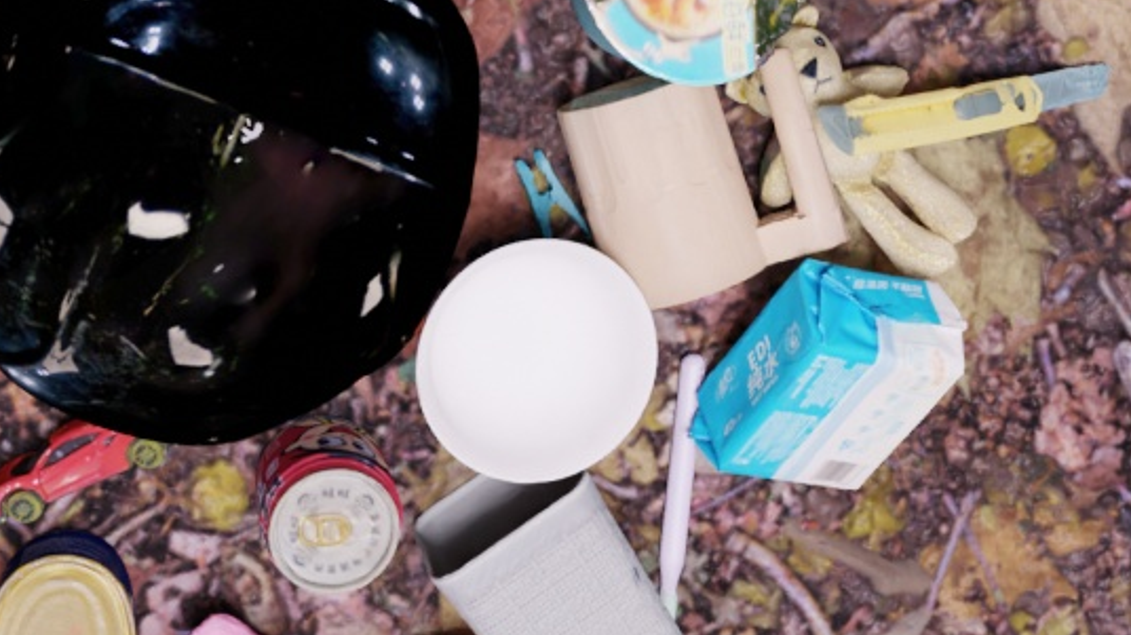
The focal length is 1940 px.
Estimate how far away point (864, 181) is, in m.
0.962
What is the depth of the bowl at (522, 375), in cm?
94.2
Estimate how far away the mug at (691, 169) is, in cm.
96.0
